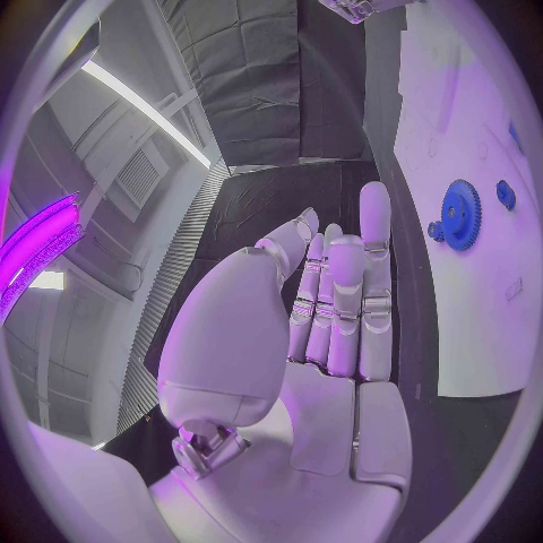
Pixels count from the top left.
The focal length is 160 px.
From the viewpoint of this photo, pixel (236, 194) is 1.22 meters away.
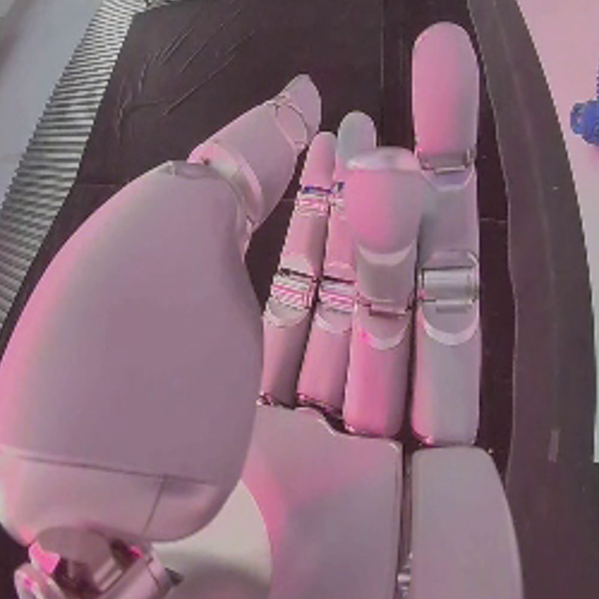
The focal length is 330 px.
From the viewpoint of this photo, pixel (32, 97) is 1.21 meters away.
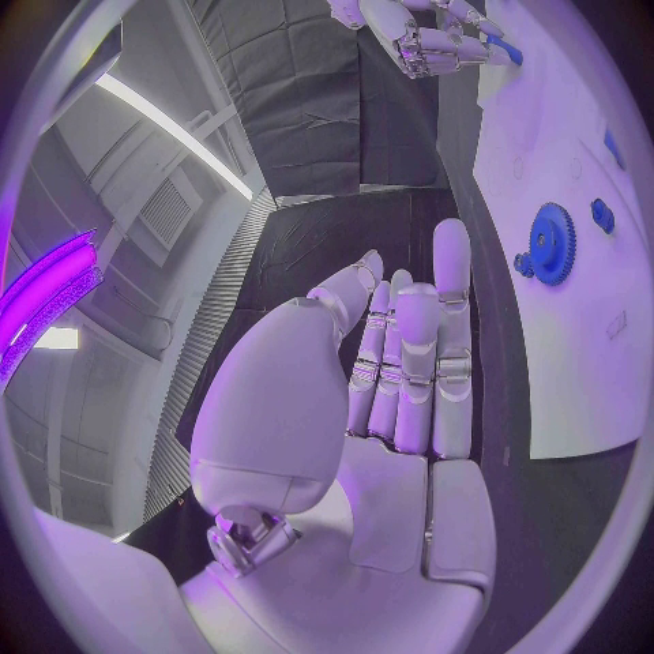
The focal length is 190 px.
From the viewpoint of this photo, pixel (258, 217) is 1.58 meters away.
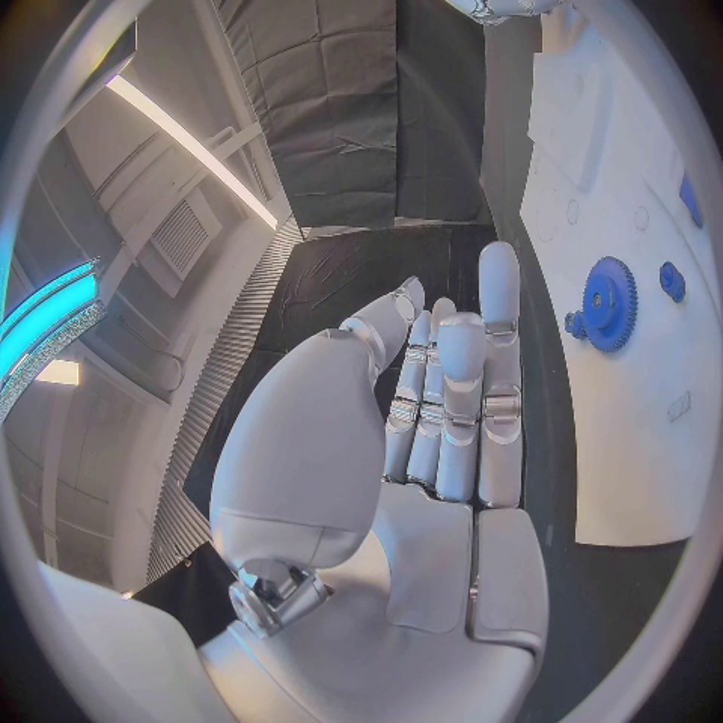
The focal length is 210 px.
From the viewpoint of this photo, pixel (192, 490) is 0.79 meters away.
